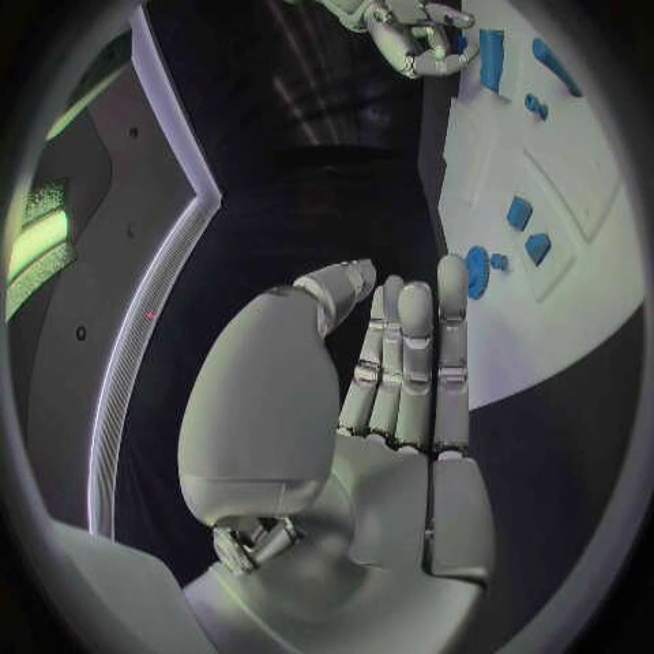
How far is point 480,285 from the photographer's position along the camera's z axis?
0.19 m

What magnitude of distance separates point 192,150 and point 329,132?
1283mm

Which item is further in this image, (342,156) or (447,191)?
(342,156)

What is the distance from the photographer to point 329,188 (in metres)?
1.07

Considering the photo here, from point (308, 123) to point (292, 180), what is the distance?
364 mm

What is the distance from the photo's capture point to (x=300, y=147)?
3.645ft

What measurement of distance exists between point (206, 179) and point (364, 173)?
141.4 cm

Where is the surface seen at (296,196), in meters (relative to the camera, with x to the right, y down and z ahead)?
(-0.221, -0.699, 1.118)

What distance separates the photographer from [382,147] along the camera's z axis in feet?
3.23

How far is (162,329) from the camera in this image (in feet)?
3.35

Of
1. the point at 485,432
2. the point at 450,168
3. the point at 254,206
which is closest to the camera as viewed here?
the point at 485,432

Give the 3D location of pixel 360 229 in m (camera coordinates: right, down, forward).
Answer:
(0.160, -0.398, 0.891)

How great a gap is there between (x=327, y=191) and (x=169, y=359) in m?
1.34

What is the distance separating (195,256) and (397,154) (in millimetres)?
1601

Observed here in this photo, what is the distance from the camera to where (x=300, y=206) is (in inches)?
42.12

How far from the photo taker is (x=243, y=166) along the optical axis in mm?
1280

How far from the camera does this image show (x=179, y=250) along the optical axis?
3.760ft

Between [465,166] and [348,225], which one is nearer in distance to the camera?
[465,166]

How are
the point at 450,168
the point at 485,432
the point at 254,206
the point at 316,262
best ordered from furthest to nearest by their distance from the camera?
the point at 254,206, the point at 316,262, the point at 450,168, the point at 485,432

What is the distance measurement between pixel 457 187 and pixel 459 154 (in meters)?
0.05

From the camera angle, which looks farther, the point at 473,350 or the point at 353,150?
the point at 353,150

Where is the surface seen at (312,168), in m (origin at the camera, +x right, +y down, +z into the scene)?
(-0.125, -0.962, 1.207)

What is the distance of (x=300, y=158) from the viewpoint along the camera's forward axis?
116.6cm
